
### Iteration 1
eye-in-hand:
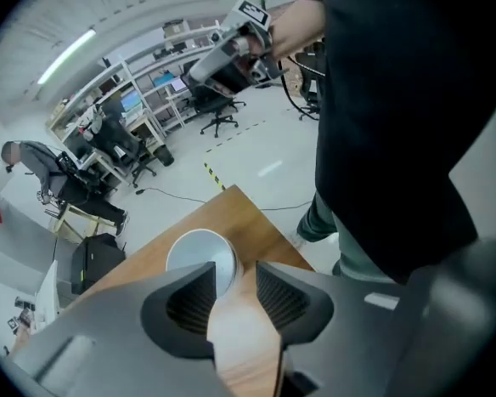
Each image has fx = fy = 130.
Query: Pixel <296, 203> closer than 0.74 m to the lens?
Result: No

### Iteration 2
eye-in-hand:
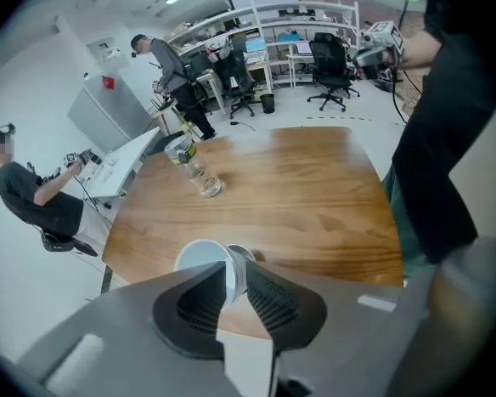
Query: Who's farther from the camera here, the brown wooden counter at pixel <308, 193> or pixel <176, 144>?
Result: The brown wooden counter at pixel <308, 193>
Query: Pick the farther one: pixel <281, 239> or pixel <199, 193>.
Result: Pixel <199, 193>
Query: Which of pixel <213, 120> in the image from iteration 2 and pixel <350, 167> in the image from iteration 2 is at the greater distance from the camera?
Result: Pixel <213, 120> in the image from iteration 2
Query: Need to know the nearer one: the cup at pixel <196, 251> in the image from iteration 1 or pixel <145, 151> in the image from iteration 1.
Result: The cup at pixel <196, 251> in the image from iteration 1
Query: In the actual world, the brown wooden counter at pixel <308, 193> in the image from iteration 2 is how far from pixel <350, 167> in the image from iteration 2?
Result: 0.17 m
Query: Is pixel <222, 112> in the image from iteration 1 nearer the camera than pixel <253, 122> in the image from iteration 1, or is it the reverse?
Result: Pixel <253, 122> in the image from iteration 1
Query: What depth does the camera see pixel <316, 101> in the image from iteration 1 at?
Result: 1.39 m
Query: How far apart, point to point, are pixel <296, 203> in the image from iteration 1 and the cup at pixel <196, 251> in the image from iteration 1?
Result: 1.07 m
